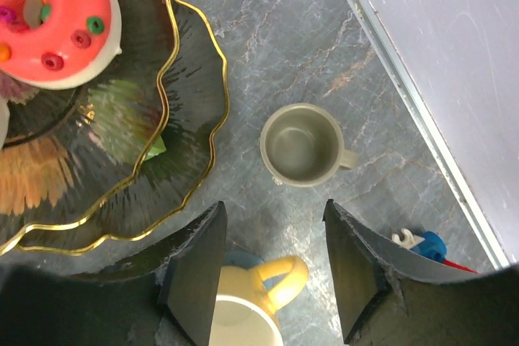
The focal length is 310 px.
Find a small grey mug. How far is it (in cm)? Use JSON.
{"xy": [304, 154], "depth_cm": 29.4}
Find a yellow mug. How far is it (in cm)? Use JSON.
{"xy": [247, 304], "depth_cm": 18.7}
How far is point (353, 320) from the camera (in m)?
0.094
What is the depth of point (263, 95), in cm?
29.7
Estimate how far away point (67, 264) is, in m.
0.278
